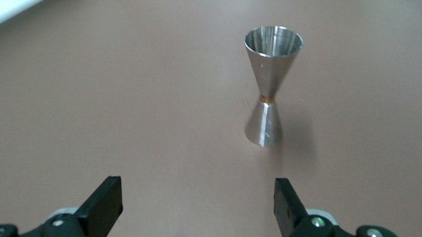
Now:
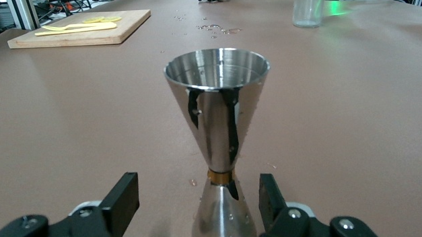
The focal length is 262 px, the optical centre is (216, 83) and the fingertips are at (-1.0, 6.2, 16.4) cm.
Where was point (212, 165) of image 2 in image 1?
[262, 92]
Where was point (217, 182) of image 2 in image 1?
[264, 101]
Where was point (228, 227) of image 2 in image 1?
[268, 127]
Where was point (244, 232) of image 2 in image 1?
[276, 132]
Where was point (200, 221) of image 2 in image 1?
[250, 123]
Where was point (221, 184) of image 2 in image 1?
[267, 103]
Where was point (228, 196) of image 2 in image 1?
[270, 111]
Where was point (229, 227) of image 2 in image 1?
[268, 128]
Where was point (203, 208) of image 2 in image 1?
[253, 116]
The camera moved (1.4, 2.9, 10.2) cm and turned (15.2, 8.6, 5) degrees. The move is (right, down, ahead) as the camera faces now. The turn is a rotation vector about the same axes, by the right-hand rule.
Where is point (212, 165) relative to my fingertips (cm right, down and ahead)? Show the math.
Same point in image 1: (262, 92)
Lens distortion: small, but there's too little parallax to triangulate reliably
Depth ≈ 13.6 cm
Right of the camera = (x − centre x) × depth / focal length = (212 − 216) × 13.6 / 262 = -0.2 cm
Down from the camera = (y − centre y) × depth / focal length = (165 − 83) × 13.6 / 262 = 4.3 cm
From the fingertips = (right, down, depth) − fingertips = (-0.2, 4.3, 13.6) − (-1.0, 6.2, 16.4) = (0.8, -1.9, -2.8) cm
Between the fingers? no
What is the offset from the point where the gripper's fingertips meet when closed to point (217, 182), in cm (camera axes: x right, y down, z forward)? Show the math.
Same point in image 1: (264, 101)
Lens distortion: small, but there's too little parallax to triangulate reliably
Depth ≈ 14.5 cm
Right of the camera = (x − centre x) × depth / focal length = (217 − 216) × 14.5 / 262 = 0.1 cm
Down from the camera = (y − centre y) × depth / focal length = (182 − 83) × 14.5 / 262 = 5.5 cm
From the fingertips = (right, down, depth) − fingertips = (0.1, 5.5, 14.5) − (-1.0, 6.2, 16.4) = (1.1, -0.7, -1.9) cm
Between the fingers? yes
